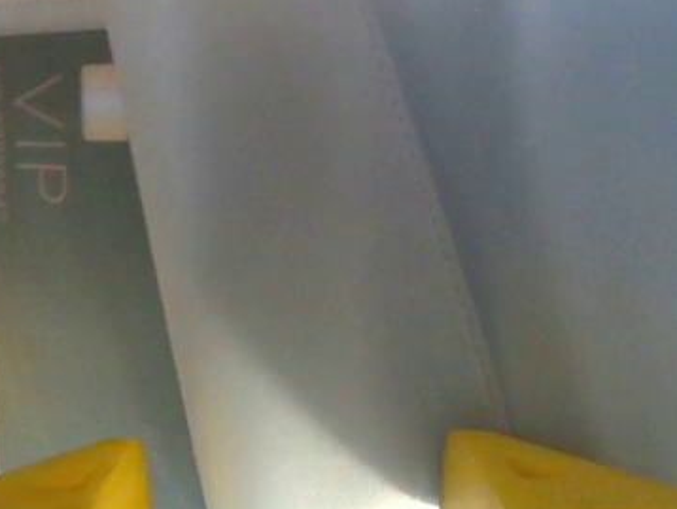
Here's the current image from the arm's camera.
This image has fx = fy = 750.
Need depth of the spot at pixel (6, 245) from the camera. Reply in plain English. From where the picture was taken, the spot at pixel (6, 245) is about 4.7in away.
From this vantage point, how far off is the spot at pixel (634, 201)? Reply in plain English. Along the camera's viewing axis, the spot at pixel (634, 201) is 3.2in out.
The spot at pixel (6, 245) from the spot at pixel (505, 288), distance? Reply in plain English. The real-world distance between the spot at pixel (6, 245) and the spot at pixel (505, 288) is approximately 3.1in.
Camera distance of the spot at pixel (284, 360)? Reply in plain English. The range from the camera to the spot at pixel (284, 360) is 3.9in.
